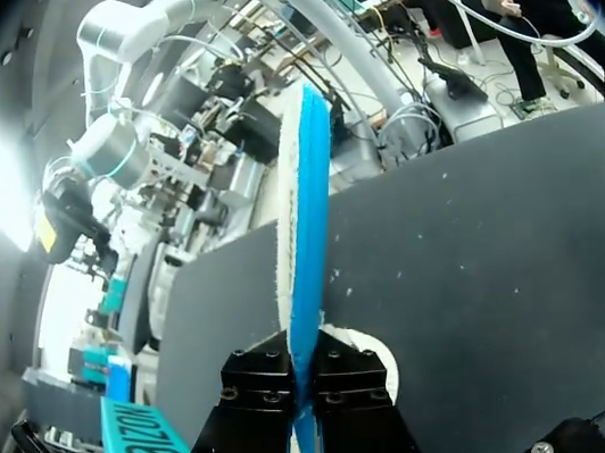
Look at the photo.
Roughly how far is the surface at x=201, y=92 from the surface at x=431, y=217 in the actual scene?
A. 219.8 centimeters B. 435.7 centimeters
A
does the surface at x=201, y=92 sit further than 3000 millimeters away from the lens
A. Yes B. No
B
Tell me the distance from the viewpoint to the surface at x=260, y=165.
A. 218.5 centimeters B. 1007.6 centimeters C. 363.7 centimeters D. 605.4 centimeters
A
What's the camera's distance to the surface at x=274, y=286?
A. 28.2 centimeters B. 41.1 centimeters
A
